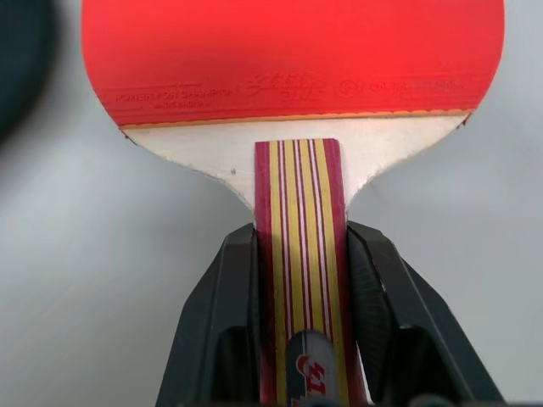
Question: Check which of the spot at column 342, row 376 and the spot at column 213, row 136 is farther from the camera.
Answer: the spot at column 213, row 136

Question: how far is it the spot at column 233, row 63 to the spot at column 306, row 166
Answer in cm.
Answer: 4.1 cm

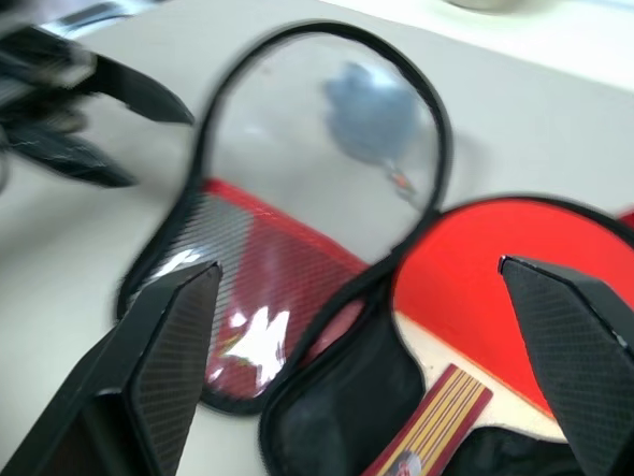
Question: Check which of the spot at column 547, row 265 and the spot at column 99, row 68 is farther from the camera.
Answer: the spot at column 99, row 68

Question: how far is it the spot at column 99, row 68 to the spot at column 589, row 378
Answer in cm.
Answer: 30.7 cm

